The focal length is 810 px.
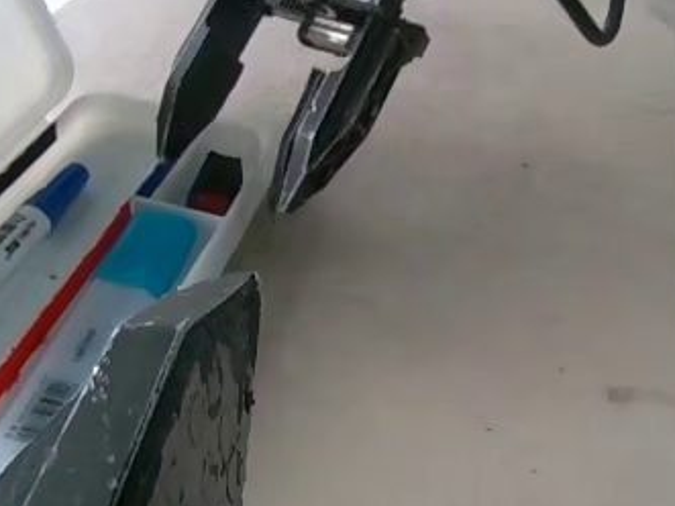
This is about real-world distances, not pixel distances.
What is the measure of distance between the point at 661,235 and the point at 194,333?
29.0cm

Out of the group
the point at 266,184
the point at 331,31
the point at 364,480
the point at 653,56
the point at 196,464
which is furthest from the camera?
the point at 653,56

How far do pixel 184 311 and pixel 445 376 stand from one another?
0.18 m

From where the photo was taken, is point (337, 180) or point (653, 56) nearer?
point (337, 180)

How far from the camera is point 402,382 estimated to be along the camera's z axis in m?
0.25

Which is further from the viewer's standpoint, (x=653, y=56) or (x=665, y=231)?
(x=653, y=56)

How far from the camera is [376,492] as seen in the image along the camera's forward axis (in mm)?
222

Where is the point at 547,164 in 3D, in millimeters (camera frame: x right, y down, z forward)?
(95, -40, 357)

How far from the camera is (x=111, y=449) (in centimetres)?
6.5

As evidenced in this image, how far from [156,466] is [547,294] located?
0.24 m

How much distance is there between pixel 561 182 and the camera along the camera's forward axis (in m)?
0.35

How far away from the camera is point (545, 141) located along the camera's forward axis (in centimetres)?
37.1

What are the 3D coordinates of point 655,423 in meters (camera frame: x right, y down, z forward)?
(0.102, 0.055, 0.249)

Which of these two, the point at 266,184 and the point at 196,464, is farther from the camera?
the point at 266,184

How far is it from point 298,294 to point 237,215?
38 millimetres

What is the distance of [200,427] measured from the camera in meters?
0.08

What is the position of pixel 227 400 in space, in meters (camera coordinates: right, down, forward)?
(-0.012, 0.016, 0.087)

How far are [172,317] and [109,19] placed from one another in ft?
1.19

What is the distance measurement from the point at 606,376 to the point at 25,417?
0.586 ft

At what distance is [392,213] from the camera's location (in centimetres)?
31.8

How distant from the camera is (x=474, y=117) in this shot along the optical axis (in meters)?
0.38

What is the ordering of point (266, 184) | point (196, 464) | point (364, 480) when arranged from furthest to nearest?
point (266, 184)
point (364, 480)
point (196, 464)

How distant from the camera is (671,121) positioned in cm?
39.5
